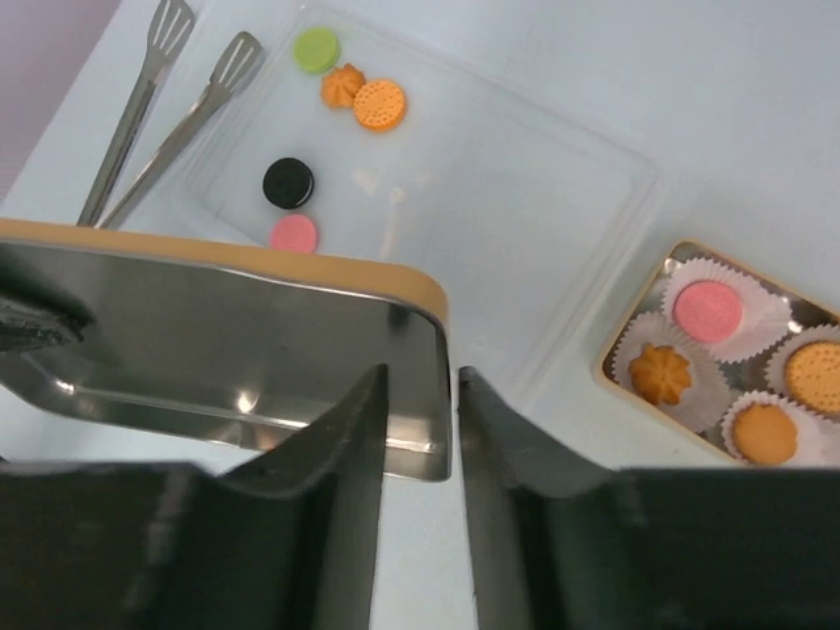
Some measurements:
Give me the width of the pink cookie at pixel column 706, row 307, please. 4.5 centimeters
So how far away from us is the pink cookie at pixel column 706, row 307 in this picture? 37.0 centimeters
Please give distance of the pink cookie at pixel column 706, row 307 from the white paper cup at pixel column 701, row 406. 7.2 centimeters
